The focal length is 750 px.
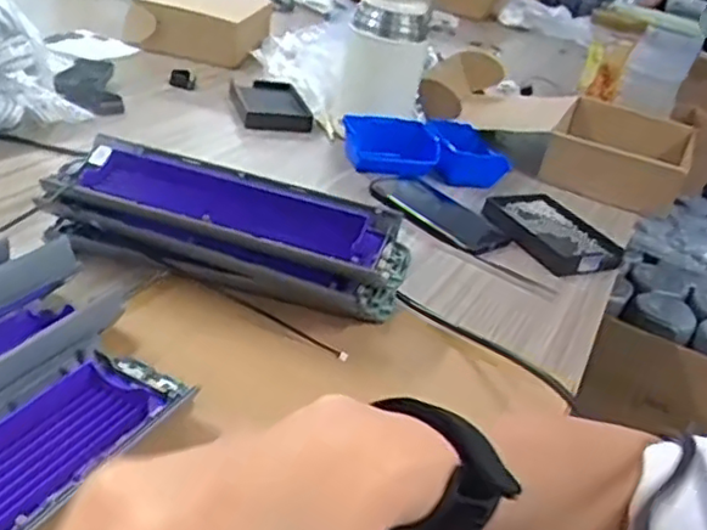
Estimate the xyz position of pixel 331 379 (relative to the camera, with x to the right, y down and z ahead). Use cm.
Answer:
(-1.6, 8.4, 55.1)

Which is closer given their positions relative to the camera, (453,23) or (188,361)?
(188,361)

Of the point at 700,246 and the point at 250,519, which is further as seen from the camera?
the point at 700,246

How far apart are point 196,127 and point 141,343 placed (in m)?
0.585

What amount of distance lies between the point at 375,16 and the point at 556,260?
425 millimetres

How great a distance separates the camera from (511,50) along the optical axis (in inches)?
83.10

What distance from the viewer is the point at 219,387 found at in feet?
1.688

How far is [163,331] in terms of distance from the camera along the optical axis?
548mm

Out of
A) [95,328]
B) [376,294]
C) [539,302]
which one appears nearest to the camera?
[95,328]

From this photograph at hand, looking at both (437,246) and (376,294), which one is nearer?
(376,294)

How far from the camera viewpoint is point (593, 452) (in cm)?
32.5

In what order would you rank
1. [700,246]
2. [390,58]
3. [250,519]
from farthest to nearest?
[700,246] → [390,58] → [250,519]

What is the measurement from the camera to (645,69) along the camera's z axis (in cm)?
185.0

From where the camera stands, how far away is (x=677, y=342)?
986mm

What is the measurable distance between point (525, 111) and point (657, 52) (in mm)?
815

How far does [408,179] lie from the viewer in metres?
0.967

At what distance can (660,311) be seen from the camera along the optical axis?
1.005 metres

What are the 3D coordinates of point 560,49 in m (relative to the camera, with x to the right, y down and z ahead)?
(0.543, -0.567, 1.985)

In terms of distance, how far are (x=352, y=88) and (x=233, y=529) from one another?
98.6 cm

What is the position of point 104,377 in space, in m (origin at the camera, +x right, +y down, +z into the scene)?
(-0.157, 0.071, 0.474)

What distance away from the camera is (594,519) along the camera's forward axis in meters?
0.318

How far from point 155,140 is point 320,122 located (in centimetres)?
23.3

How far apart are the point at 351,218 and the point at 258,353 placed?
132mm
